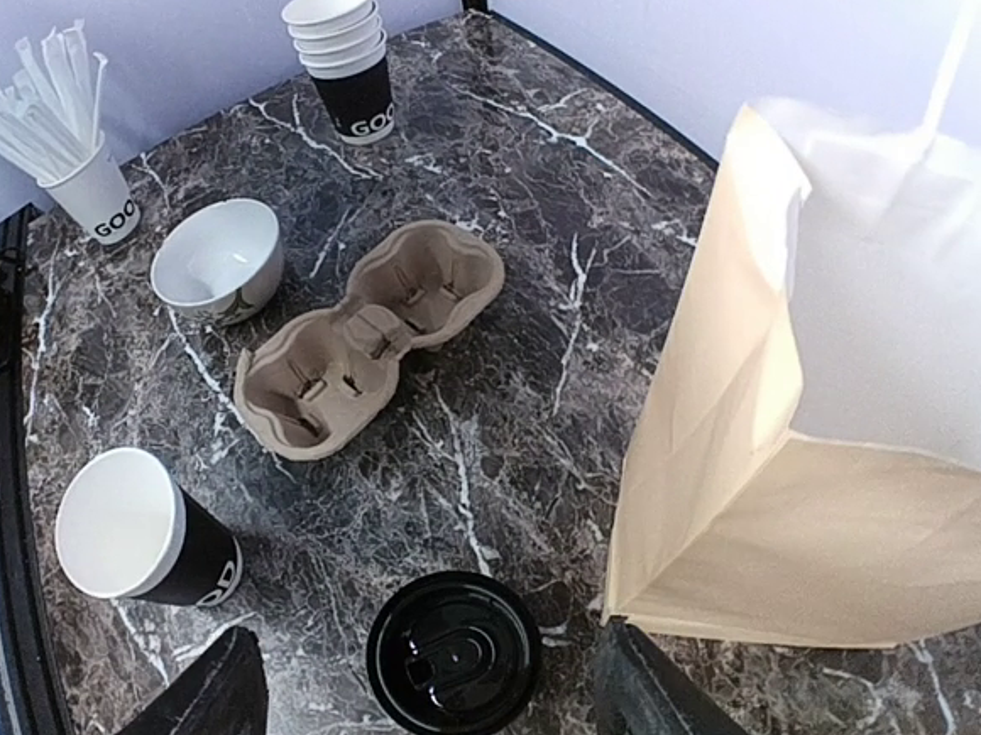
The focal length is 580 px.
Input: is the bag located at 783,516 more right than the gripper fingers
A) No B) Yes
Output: B) Yes
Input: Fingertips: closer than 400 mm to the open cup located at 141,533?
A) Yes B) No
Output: A) Yes
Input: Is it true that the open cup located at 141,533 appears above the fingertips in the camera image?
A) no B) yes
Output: B) yes
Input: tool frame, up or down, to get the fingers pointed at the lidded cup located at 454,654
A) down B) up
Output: A) down
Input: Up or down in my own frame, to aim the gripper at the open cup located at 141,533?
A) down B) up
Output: A) down
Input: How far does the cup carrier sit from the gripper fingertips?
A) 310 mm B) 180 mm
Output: A) 310 mm
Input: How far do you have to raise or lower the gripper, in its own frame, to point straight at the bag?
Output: up: 3 mm
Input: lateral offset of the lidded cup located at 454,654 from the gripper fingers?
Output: right: 12 mm
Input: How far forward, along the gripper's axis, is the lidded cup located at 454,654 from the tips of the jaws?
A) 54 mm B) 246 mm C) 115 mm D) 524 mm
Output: C) 115 mm
